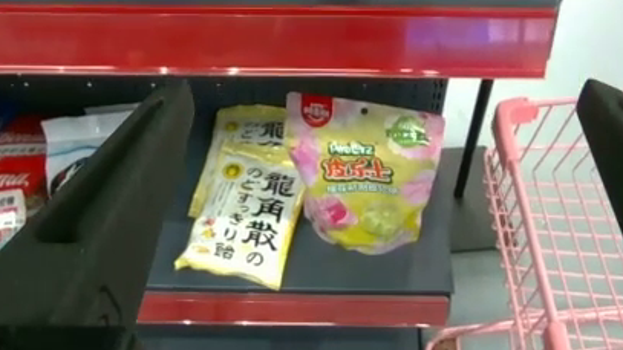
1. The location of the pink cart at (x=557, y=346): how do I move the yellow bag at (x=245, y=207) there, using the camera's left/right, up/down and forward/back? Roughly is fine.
right 27cm; down 4cm; back 29cm
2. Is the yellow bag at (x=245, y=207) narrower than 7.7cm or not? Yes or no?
no
